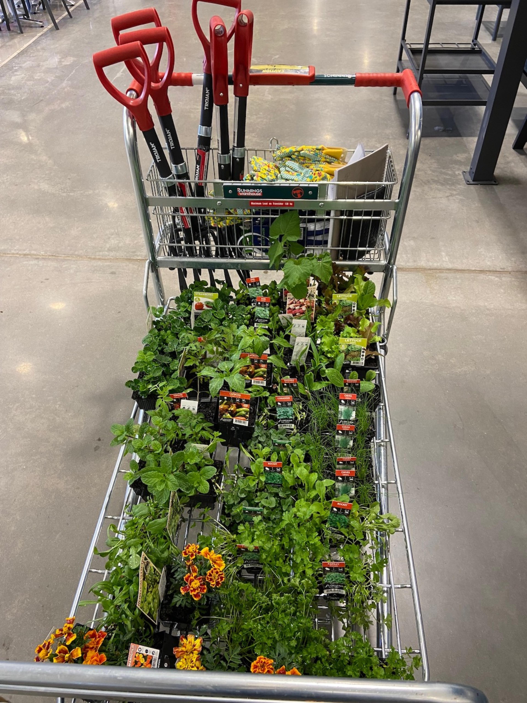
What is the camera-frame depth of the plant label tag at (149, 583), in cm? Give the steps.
Edge pixels: (142, 551), (155, 624)
Actual size across the view ≈ 18.6 cm
Apparent size = √((155 - 142)² + (624 - 551)²) = 74 px
Focal length ≈ 510 px
Distance = focal length × actual size / apparent size = 510 × 18.6 / 74 = 128.2 cm
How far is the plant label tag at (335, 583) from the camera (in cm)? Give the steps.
Edge pixels: (333, 561), (334, 600)
Actual size across the view ≈ 10.7 cm
Apparent size = √((334 - 333)² + (600 - 561)²) = 39 px
Distance = focal length × actual size / apparent size = 510 × 10.7 / 39 = 139.9 cm
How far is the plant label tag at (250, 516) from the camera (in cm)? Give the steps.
Edge pixels: (242, 513), (262, 513)
Actual size across the view ≈ 6.2 cm
Apparent size = 262 - 242 = 20 px
Distance = focal length × actual size / apparent size = 510 × 6.2 / 20 = 158.1 cm
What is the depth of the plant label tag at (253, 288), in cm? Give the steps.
Edge pixels: (250, 277), (255, 299)
Actual size across the view ≈ 9.2 cm
Apparent size = √((255 - 250)² + (299 - 277)²) = 23 px
Distance = focal length × actual size / apparent size = 510 × 9.2 / 23 = 204.0 cm
